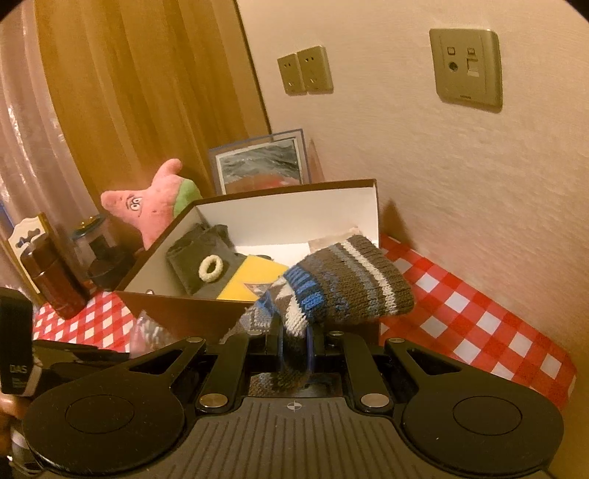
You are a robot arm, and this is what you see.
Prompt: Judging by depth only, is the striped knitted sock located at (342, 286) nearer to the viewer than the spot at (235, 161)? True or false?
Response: True.

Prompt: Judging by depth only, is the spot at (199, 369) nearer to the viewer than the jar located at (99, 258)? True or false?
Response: True.

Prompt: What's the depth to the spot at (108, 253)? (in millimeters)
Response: 509

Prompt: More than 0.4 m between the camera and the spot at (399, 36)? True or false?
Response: False.

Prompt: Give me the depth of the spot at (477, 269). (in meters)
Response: 0.319

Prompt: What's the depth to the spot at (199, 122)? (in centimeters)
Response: 59.1

